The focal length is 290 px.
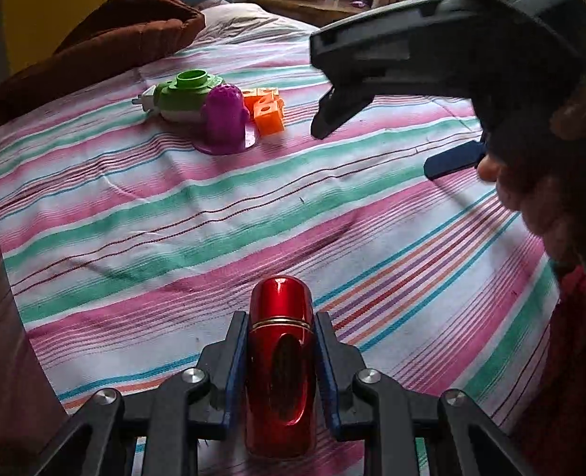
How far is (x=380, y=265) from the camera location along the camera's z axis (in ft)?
0.513

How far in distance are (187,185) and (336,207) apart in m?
0.098

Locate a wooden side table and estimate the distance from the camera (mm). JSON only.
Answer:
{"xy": [305, 5], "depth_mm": 732}

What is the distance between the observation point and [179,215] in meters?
0.165

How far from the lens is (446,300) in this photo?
145mm

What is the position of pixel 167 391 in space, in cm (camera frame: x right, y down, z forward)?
(-3.3, 4.1, 6.5)

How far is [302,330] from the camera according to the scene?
0.342 feet

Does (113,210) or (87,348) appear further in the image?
(113,210)

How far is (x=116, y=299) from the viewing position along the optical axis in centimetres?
12.5

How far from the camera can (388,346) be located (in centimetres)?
12.6

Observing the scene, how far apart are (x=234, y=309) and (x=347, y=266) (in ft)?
0.206

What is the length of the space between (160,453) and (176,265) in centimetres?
10.8

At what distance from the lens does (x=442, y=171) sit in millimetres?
203

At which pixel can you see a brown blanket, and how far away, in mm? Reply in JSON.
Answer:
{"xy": [106, 40], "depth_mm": 266}

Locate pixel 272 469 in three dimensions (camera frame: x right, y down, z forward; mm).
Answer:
(-7, 91, 88)

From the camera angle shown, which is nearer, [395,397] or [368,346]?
[395,397]

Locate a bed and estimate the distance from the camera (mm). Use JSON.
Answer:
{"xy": [191, 207], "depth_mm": 170}

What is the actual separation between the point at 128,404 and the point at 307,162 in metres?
0.189

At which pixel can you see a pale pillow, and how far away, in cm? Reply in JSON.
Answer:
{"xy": [249, 20], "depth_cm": 49.8}

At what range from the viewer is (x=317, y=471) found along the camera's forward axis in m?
0.089

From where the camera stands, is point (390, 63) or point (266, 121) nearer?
point (390, 63)
